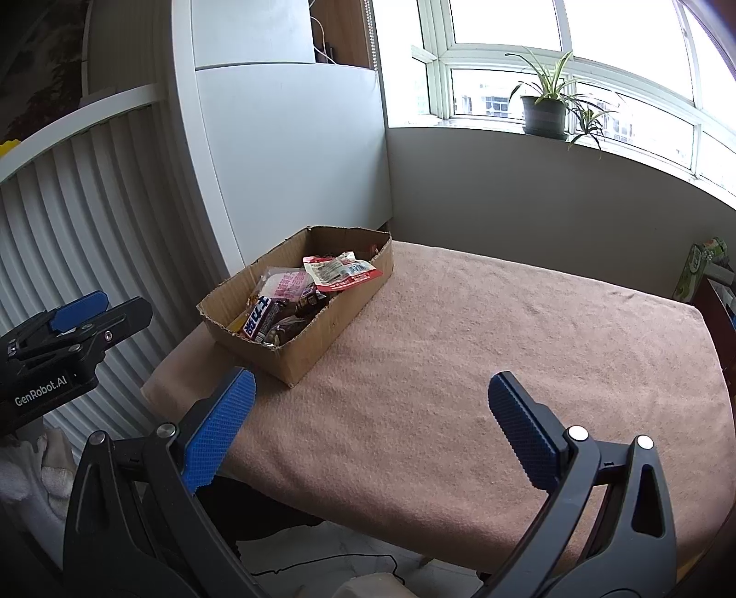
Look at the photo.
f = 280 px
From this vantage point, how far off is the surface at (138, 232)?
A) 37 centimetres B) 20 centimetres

A) 37 centimetres

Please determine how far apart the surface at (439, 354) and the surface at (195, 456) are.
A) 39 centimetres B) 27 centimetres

B) 27 centimetres

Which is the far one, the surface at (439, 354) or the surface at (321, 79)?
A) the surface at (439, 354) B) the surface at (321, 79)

B) the surface at (321, 79)

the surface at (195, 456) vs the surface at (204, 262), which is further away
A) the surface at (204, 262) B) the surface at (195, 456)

A) the surface at (204, 262)

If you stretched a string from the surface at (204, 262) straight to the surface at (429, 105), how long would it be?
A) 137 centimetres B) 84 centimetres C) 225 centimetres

A) 137 centimetres

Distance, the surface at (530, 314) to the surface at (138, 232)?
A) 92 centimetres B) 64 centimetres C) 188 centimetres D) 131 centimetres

B) 64 centimetres

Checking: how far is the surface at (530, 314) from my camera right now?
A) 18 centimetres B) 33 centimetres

B) 33 centimetres

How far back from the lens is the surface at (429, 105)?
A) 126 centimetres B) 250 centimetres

A) 126 centimetres

